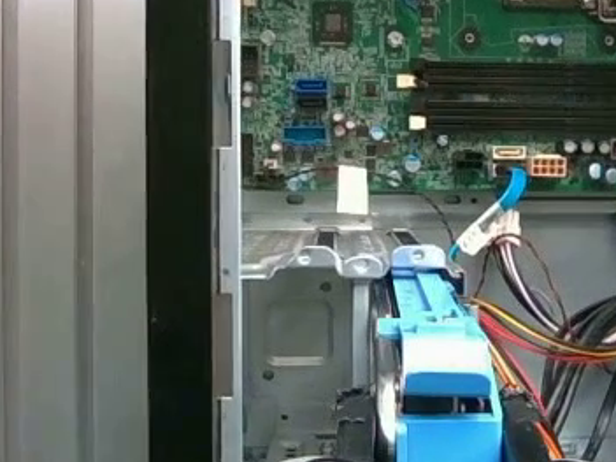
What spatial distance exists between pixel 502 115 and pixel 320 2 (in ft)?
0.362

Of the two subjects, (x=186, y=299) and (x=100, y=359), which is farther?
(x=100, y=359)

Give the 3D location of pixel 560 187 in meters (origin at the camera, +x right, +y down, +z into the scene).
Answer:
(0.133, -0.023, 0.354)

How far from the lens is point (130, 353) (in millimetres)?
390

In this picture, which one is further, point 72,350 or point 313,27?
point 72,350

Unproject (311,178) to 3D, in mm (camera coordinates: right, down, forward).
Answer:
(2, -28, 361)

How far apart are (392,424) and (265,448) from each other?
0.255 m

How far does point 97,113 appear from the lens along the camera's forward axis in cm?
37.8

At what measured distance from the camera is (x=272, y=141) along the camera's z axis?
1.172ft

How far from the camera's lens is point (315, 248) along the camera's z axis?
22.3cm

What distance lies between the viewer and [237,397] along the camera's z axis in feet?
0.724

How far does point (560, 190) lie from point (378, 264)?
0.178m

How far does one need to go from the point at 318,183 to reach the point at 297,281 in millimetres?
56

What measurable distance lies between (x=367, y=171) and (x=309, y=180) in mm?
30

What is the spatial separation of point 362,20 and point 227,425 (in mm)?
219

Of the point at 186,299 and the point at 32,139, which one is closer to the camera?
the point at 186,299

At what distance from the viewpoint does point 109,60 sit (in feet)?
1.229

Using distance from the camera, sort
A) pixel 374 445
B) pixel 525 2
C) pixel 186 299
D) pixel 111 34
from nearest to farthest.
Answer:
1. pixel 374 445
2. pixel 186 299
3. pixel 525 2
4. pixel 111 34

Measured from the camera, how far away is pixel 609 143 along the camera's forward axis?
345 mm

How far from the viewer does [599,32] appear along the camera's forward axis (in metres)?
0.345

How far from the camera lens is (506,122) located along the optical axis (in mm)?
347

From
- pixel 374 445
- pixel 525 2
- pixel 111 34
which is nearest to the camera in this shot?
pixel 374 445

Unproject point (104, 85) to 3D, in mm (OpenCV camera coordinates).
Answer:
(-108, -78, 376)
